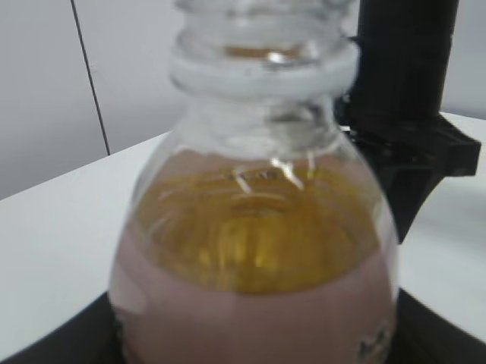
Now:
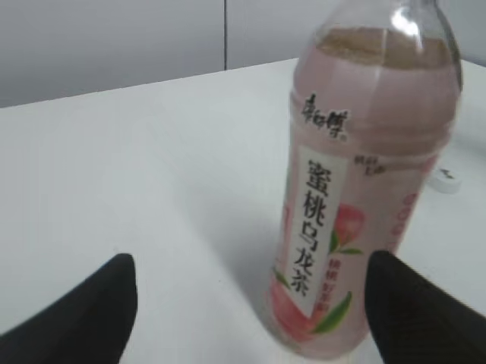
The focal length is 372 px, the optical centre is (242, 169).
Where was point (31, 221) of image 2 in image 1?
out of view
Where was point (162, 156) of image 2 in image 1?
[19, 320]
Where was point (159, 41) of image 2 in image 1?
[14, 144]
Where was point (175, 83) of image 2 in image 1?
[39, 194]
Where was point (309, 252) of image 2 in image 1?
out of view
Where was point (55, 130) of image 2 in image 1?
out of view
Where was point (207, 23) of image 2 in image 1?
[71, 111]
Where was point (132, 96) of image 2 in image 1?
out of view
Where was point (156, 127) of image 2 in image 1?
[11, 271]
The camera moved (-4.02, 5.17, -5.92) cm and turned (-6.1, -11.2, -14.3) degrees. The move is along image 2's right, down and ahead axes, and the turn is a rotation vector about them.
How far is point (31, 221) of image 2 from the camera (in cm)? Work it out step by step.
In image 1: out of view, so can't triangulate
Estimated depth ≈ 26.8 cm
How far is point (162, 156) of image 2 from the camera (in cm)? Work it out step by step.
In image 1: (19, 320)
Lens distortion: small
Without the rotation = (19, 320) rotated by (6.1, 11.2, 14.3) degrees = (91, 221)
Shift in x = 91 − 162 = -71 px
Pixels from centre = 91 − 242 = -151 px
Depth = (focal length × move right − pixels from centre × move ahead) ÷ shift = (372 × (-4.02) − (-151) × (-5.92)) ÷ (-71) = (-1495.44 − 893.92) ÷ (-71) = -2389.36 ÷ (-71) = 33.7 cm
